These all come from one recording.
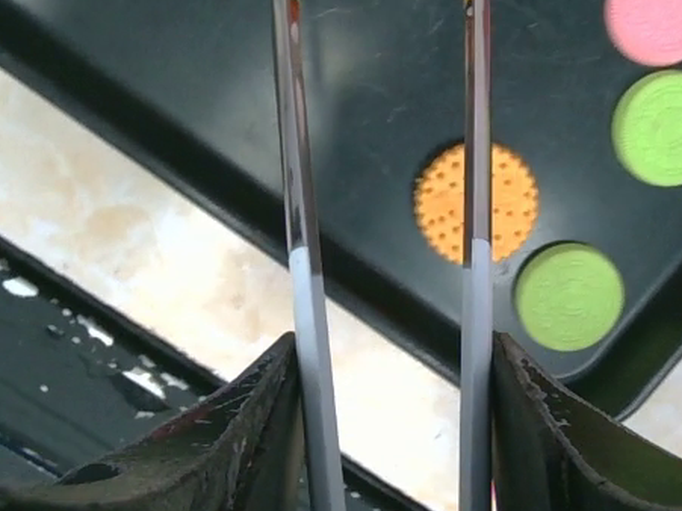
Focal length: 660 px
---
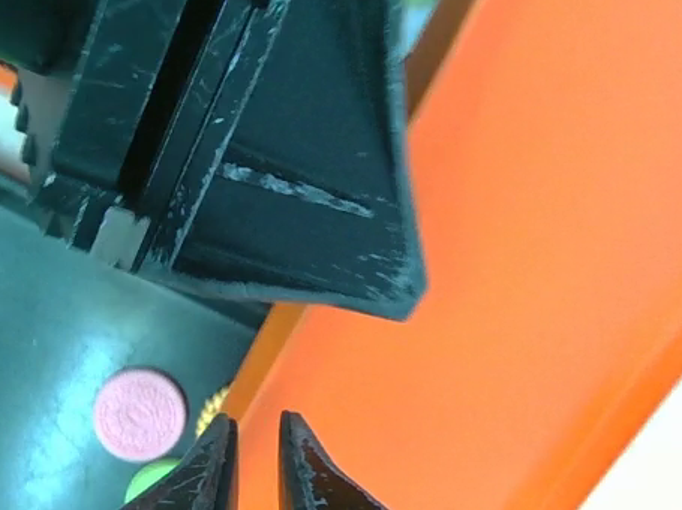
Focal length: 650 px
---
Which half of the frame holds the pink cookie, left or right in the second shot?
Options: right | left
left

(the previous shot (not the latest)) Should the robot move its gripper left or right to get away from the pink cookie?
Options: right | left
left

